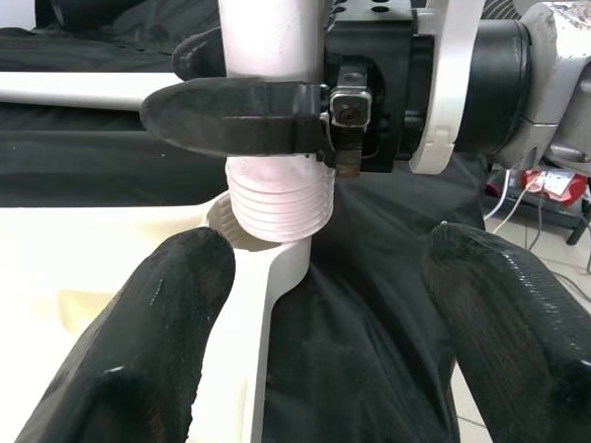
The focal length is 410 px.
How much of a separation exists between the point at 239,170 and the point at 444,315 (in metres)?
0.099

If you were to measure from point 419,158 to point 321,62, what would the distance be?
0.047 meters

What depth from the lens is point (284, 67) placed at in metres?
0.137

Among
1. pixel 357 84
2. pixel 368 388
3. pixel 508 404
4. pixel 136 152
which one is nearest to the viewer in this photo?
pixel 508 404

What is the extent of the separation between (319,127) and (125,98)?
8.77 inches

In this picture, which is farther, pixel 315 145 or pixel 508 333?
pixel 315 145

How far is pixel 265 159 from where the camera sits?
151 mm

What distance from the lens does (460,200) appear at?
0.879 ft

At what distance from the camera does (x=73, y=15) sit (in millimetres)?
444

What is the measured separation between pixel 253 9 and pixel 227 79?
2.3cm

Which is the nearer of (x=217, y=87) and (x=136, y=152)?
(x=217, y=87)

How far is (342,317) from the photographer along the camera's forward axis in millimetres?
196

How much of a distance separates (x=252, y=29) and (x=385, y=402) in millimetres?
146

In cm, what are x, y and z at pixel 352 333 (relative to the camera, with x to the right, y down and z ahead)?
(2.6, 5.1, 18.9)

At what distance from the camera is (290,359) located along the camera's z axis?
17.6 cm

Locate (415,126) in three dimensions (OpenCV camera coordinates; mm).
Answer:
(40, -32, 138)

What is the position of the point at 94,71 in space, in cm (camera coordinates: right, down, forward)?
(-18.6, -13.9, 38.2)

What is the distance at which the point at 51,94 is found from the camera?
0.302 meters

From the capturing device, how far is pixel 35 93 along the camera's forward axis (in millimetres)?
302

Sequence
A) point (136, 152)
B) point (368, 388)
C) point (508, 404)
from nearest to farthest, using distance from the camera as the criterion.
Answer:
point (508, 404) → point (368, 388) → point (136, 152)

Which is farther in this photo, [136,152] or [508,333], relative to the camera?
[136,152]

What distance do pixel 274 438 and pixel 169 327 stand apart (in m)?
0.107

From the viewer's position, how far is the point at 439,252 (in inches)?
3.56
